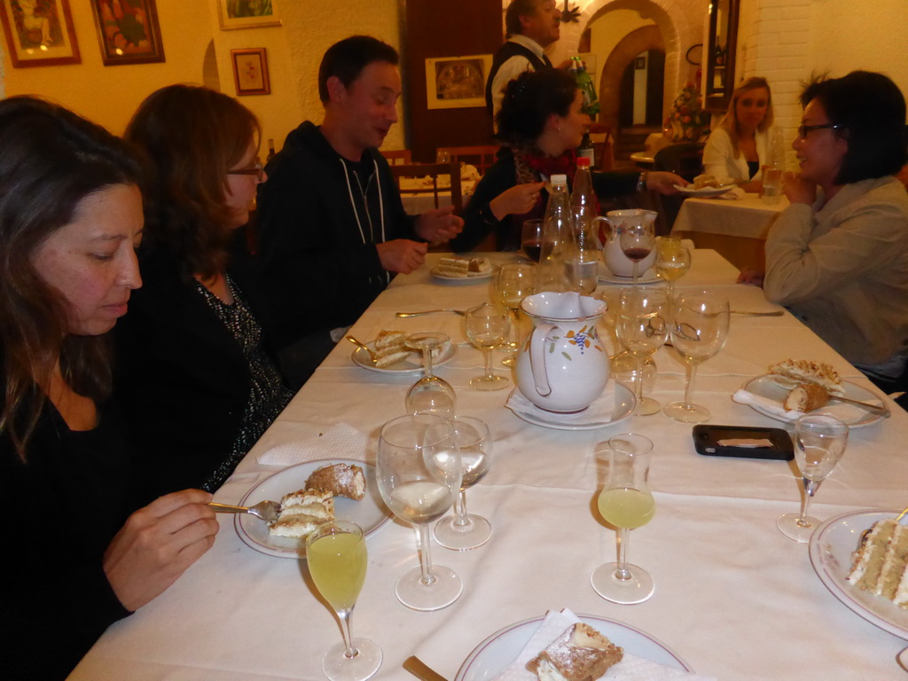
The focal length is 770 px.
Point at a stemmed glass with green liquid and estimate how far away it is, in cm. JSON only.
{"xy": [626, 517], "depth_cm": 72.9}
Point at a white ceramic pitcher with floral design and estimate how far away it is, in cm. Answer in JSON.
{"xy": [562, 352], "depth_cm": 96.0}
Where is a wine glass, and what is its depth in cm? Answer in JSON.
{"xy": [421, 497], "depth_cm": 73.3}
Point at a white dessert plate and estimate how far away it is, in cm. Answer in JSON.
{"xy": [293, 482], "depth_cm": 89.1}
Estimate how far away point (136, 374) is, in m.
1.229
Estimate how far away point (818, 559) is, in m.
0.718
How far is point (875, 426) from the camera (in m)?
0.952
